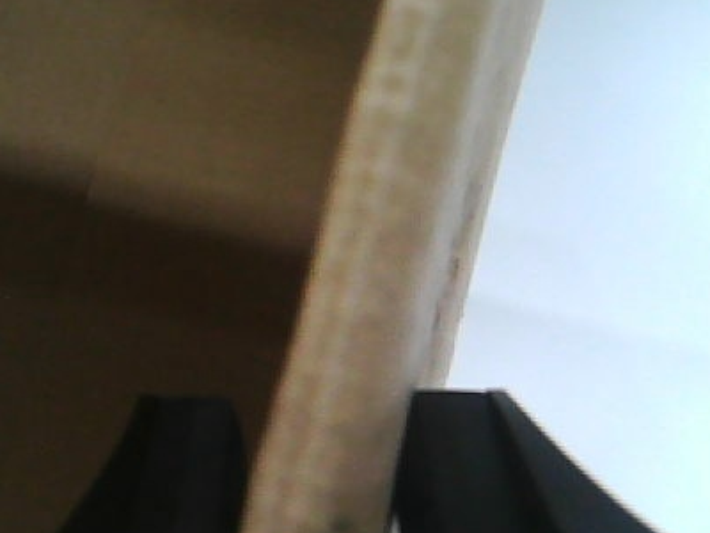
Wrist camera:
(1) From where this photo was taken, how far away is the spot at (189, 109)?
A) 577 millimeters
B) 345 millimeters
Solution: B)
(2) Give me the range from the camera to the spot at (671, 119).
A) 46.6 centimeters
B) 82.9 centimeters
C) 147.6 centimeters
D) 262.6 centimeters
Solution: A)
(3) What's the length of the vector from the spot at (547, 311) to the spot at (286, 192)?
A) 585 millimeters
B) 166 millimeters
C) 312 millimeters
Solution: B)
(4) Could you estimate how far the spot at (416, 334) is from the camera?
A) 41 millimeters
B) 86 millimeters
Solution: B)
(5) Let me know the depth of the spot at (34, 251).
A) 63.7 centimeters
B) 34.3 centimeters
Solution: B)
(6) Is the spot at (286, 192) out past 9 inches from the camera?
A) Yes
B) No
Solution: A)
